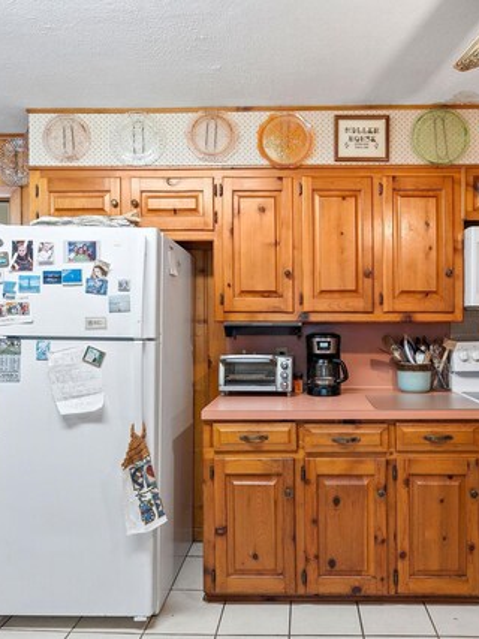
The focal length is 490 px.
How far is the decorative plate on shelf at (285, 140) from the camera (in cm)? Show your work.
Opposite edges: (257, 140), (314, 140)
True size ≈ 29.5 cm
Size in the image = 314 − 257 = 57 px
Distance = focal length × true size ÷ size in the image = 490 × 29.5 ÷ 57 = 253.6 cm
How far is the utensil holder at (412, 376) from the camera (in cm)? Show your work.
Opposite edges: (395, 378), (434, 378)
True size ≈ 20.7 cm
Size in the image = 434 − 395 = 39 px
Distance = focal length × true size ÷ size in the image = 490 × 20.7 ÷ 39 = 260.1 cm
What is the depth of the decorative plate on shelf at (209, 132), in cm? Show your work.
Opposite edges: (186, 136), (238, 136)
True size ≈ 26.4 cm
Size in the image = 238 − 186 = 52 px
Distance = focal length × true size ÷ size in the image = 490 × 26.4 ÷ 52 = 248.8 cm
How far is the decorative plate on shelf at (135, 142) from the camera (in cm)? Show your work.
Opposite edges: (139, 113), (139, 166)
True size ≈ 27.1 cm
Size in the image = 166 − 113 = 53 px
Distance = focal length × true size ÷ size in the image = 490 × 27.1 ÷ 53 = 250.5 cm
